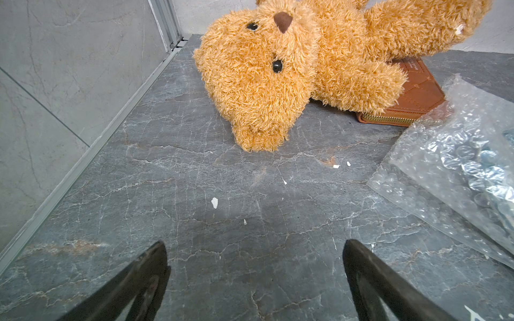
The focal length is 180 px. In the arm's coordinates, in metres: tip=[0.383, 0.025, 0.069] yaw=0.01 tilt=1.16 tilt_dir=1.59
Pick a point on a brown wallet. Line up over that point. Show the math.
Brown wallet: pixel (416, 96)
Where the gripper would land: (257, 275)
Gap right in the picture ~ 0.191 m
Gap up in the picture ~ 0.164 m
Picture right, in the arm's axes = (cos(yaw), sin(yaw)) = (cos(0.01), sin(0.01)) = (1.000, 0.010)
Picture up, in the arm's axes = (-sin(yaw), cos(yaw)) = (-0.010, 1.000)
Move = gap right * picture right + gap up * picture up = 0.191 * (1.000, 0.010) + 0.164 * (-0.010, 1.000) = (0.189, 0.166) m
Target = tip + move = (0.383, 0.025) + (0.189, 0.166) = (0.572, 0.191) m
Length of the move = sqrt(0.189**2 + 0.166**2) = 0.252 m
Already lined up (within 0.02 m)? 0.252 >= 0.02, so no
